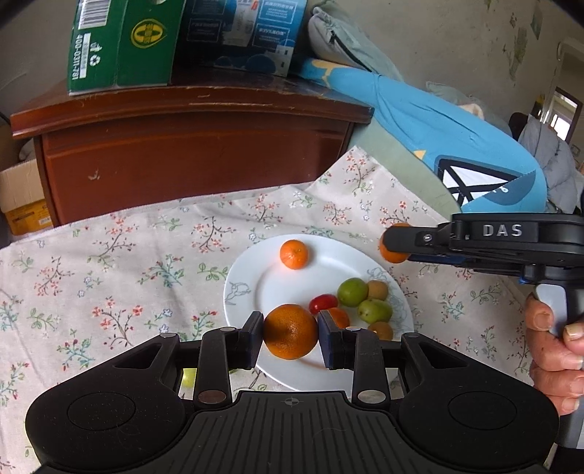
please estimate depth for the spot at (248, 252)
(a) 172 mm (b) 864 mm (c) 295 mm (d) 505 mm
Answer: (c) 295 mm
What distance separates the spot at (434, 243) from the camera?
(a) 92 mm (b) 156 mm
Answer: (b) 156 mm
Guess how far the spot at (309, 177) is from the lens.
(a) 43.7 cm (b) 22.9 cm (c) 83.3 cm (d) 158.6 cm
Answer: (a) 43.7 cm
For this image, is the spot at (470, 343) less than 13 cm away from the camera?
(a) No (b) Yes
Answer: (a) No
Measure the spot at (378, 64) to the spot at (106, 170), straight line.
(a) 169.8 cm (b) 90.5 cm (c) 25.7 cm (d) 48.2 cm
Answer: (d) 48.2 cm
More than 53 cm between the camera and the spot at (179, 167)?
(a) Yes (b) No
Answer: (b) No
